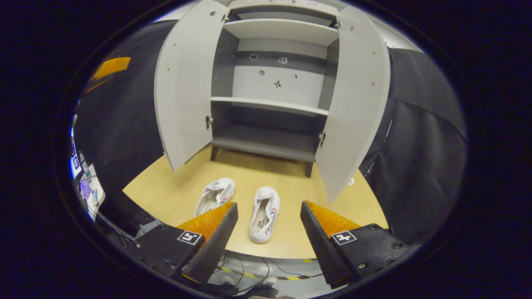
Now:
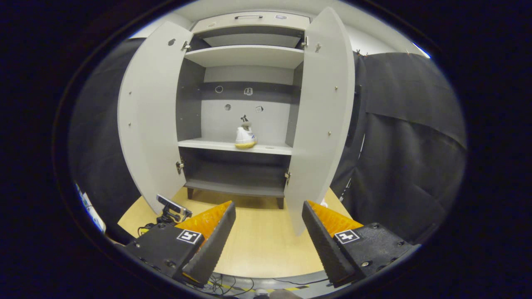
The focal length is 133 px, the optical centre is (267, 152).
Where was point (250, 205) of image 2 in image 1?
[276, 169]
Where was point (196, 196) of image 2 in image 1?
[219, 157]
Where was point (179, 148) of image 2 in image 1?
[211, 103]
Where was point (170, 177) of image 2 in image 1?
[197, 132]
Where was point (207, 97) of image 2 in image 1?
[241, 63]
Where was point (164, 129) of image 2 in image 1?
[199, 82]
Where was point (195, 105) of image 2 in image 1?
[228, 69]
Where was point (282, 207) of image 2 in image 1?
[309, 175]
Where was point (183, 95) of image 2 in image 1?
[219, 59]
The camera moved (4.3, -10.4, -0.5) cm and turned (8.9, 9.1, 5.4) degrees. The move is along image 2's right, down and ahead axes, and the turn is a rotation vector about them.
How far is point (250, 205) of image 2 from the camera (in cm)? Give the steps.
In image 1: (276, 169)
Lens distortion: too large to triangulate
Depth by eye ≈ 60.0 cm
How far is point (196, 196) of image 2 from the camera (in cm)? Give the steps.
In image 1: (219, 157)
Lens distortion: too large to triangulate
Depth by eye ≈ 59.8 cm
